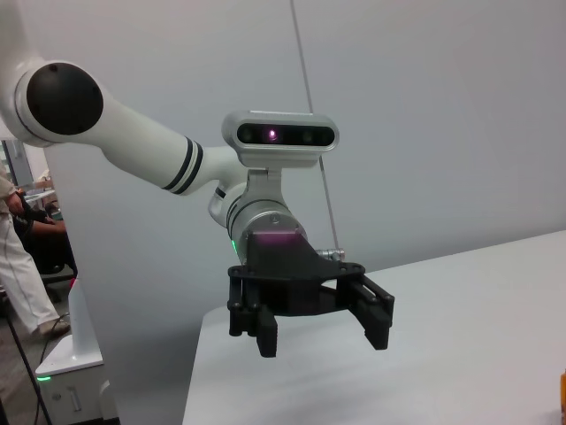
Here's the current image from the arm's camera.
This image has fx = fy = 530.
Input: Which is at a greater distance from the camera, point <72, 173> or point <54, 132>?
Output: point <72, 173>
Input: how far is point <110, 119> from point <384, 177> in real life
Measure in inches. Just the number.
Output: 20.6
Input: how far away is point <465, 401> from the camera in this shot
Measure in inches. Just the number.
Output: 19.8
